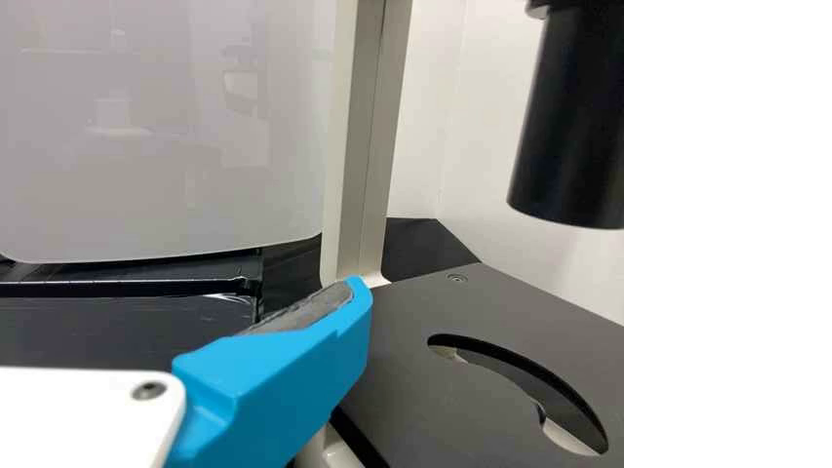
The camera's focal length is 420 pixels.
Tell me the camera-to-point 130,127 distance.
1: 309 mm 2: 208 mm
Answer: 1
